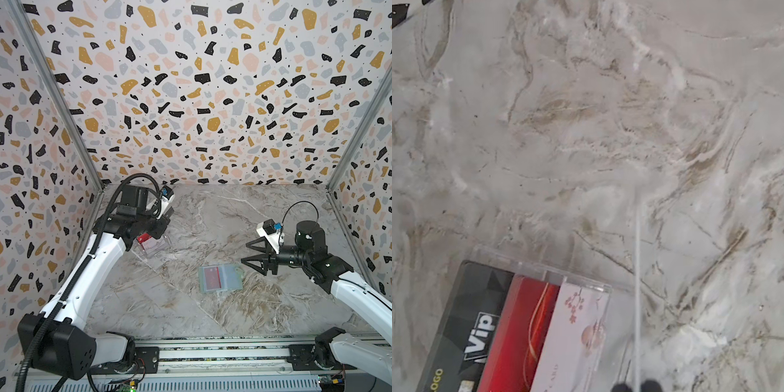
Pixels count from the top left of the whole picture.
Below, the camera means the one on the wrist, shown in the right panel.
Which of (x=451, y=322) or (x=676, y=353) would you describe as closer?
(x=451, y=322)

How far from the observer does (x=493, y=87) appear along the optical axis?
41.0 centimetres

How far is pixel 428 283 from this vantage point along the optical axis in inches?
15.05

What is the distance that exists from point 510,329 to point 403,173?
0.661 feet

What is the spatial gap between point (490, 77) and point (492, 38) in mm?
40

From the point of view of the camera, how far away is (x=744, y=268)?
1.028 feet

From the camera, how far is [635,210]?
1.136 ft

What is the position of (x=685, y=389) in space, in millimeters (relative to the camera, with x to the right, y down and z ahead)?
(72, 131, 307)

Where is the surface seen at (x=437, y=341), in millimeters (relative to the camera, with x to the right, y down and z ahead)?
(-95, 87, 291)

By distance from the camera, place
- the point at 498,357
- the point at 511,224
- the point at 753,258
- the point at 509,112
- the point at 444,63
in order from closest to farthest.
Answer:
the point at 498,357 < the point at 753,258 < the point at 511,224 < the point at 509,112 < the point at 444,63

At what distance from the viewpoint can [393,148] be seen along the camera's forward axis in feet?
1.391

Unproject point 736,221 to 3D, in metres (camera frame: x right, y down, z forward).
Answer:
(0.118, 0.019, 0.322)

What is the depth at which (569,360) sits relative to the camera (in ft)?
0.983

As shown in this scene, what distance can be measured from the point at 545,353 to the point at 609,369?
6.3 centimetres

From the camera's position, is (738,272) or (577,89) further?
(577,89)

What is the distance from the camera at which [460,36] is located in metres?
0.434

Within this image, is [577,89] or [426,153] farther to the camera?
[426,153]

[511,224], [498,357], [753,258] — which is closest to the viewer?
[498,357]

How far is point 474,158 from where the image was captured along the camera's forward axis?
398 millimetres

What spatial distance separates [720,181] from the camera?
332 millimetres

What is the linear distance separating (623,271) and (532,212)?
9.2 centimetres

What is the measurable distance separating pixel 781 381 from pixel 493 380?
0.196 metres

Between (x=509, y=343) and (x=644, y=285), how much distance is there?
106 millimetres
